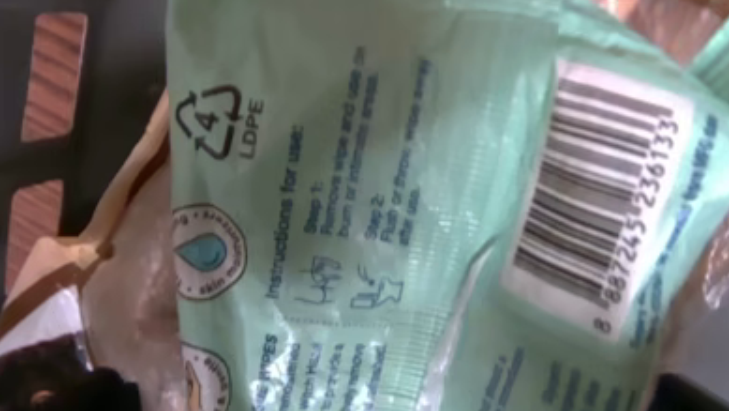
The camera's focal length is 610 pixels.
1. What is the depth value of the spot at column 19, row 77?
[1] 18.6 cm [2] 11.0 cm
[2]
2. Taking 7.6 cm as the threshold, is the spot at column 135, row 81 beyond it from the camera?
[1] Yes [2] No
[1]
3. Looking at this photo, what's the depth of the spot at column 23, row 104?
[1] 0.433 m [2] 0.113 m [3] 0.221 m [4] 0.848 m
[2]
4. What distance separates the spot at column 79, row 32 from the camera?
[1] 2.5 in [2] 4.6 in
[2]
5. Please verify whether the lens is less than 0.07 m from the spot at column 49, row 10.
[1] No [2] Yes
[1]
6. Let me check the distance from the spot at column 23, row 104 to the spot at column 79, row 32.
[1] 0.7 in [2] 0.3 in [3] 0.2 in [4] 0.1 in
[1]
